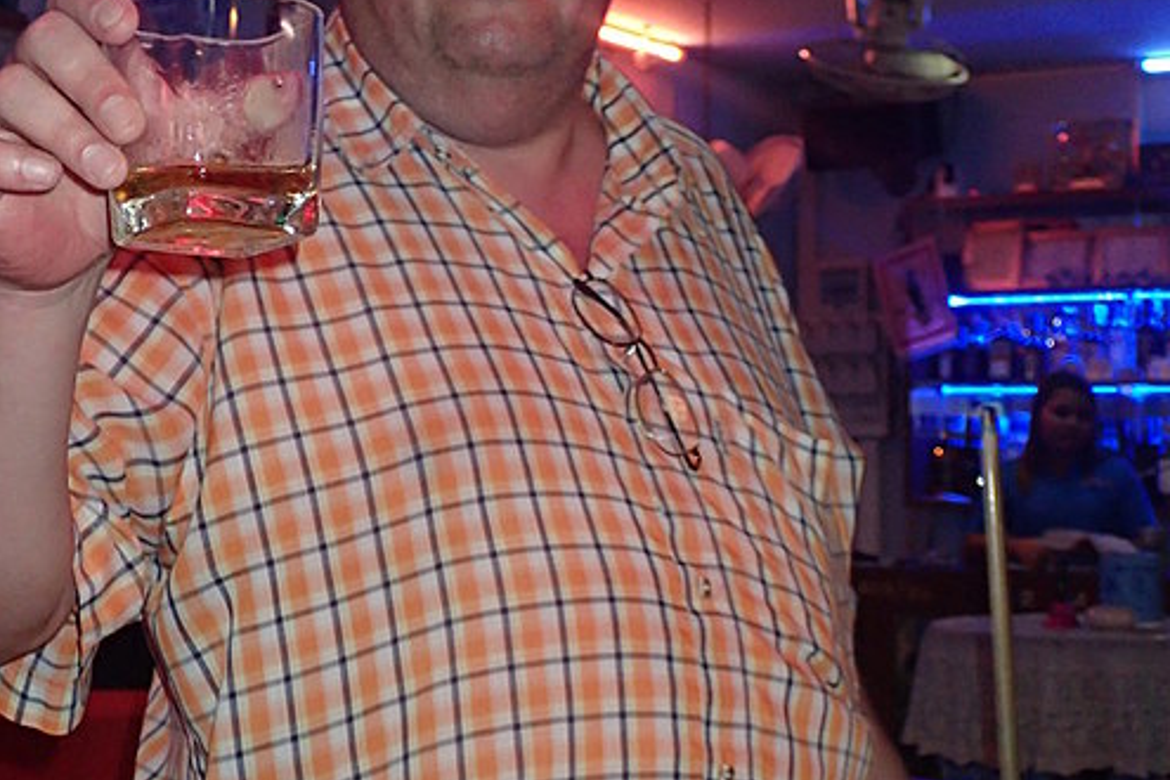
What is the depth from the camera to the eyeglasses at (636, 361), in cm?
127.7
